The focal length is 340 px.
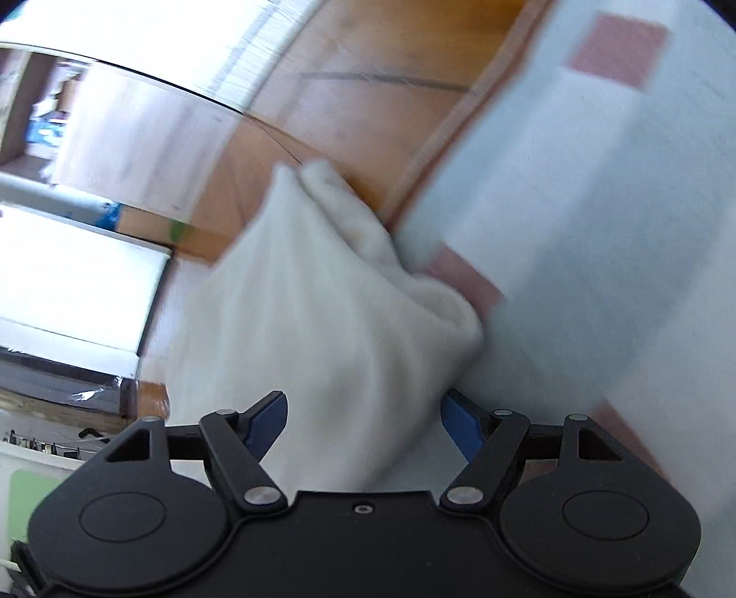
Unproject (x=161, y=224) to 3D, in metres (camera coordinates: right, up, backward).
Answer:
(-0.780, 0.367, -1.126)

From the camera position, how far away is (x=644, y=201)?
0.325ft

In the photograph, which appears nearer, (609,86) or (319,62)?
(609,86)

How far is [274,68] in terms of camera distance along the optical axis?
2.707 feet

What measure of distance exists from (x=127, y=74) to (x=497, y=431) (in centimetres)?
124.5

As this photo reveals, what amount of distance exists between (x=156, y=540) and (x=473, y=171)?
204 mm

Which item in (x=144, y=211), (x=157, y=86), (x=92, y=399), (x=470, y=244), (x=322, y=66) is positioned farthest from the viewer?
(x=92, y=399)

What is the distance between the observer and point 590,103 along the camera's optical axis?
11.8 centimetres

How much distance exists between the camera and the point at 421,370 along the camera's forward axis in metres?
0.140

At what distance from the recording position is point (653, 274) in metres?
0.095

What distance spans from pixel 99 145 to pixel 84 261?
524mm

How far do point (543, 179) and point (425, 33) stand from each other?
0.880 ft

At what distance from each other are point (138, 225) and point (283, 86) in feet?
2.737

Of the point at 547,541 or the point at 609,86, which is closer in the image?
the point at 547,541

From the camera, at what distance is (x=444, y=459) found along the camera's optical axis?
0.144 m

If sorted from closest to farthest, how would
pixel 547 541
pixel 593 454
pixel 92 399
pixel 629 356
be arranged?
pixel 547 541 < pixel 593 454 < pixel 629 356 < pixel 92 399

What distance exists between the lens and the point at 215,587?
3.4cm

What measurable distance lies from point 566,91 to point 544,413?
16.4 centimetres

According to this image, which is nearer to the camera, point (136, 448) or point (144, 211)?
point (136, 448)

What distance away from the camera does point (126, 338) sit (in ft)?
4.719

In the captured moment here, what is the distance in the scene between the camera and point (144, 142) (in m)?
0.839

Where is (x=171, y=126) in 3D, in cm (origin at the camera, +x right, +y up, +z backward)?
(-61.8, 62.4, -85.3)

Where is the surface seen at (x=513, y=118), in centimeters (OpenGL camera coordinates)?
(8.5, 11.4, -15.7)
